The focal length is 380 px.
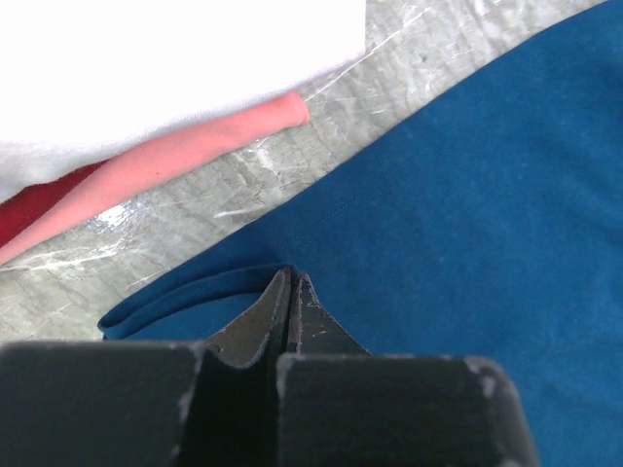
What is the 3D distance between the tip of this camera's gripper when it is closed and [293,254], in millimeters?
49

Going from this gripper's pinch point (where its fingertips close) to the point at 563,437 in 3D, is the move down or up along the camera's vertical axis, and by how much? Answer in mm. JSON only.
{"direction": "down", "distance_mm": 136}

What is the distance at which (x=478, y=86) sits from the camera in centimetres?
20.1

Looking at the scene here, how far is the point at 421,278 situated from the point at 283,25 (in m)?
0.164

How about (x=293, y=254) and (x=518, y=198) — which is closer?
(x=293, y=254)

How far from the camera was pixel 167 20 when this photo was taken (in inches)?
3.29

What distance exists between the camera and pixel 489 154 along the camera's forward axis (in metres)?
0.212

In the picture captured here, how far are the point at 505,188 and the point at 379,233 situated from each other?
0.082 metres

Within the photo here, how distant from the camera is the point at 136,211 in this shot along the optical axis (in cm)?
17.4

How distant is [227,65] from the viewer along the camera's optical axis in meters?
0.094

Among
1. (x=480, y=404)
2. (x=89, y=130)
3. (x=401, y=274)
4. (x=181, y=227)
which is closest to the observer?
(x=480, y=404)

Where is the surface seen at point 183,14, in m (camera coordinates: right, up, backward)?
(-0.028, 0.050, -0.084)

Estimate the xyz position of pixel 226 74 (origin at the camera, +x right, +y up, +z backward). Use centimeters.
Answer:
(-2.1, 4.0, -9.5)

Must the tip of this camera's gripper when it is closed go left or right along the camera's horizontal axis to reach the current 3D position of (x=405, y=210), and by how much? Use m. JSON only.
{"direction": "right", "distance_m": 0.058}

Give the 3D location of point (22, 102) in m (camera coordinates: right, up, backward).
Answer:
(-0.061, 0.028, -0.079)

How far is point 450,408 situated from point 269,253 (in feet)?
0.549

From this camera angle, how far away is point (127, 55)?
8.3cm

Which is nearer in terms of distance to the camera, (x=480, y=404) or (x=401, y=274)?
(x=480, y=404)

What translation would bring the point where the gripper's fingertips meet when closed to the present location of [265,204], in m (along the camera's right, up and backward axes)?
(-0.016, 0.033, -0.040)

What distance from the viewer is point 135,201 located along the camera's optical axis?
17.3cm

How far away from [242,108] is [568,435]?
340 millimetres

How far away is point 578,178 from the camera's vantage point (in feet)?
0.760

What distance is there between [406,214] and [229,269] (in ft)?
0.324

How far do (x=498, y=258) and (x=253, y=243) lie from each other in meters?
0.149

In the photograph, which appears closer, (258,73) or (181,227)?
(258,73)

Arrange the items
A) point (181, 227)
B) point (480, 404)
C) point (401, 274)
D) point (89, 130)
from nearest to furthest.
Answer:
point (480, 404) → point (89, 130) → point (181, 227) → point (401, 274)

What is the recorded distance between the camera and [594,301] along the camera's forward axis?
260 millimetres
